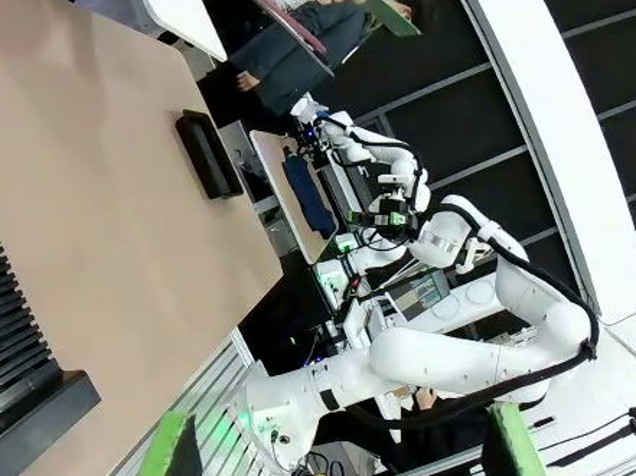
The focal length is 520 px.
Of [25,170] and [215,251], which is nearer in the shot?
[25,170]

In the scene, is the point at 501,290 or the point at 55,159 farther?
the point at 501,290

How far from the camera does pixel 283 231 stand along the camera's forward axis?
216.5 cm

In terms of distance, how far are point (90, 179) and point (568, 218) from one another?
4.719m

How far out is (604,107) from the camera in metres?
4.416

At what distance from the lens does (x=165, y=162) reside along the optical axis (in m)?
0.843

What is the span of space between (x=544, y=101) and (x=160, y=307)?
450.6 centimetres

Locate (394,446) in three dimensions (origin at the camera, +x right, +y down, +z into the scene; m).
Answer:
(0.386, 1.065, 2.509)

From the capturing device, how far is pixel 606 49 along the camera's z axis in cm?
430.3

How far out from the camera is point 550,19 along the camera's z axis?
4170 mm

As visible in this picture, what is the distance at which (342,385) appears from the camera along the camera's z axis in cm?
101.8

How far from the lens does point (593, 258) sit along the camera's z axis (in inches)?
177.03

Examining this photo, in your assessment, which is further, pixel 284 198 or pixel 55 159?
pixel 284 198

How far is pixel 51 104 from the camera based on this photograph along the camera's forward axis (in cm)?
57.2

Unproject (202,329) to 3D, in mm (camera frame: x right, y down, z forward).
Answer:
(-164, 127, 718)

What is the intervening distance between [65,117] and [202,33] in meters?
0.988

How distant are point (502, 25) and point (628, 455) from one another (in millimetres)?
3666

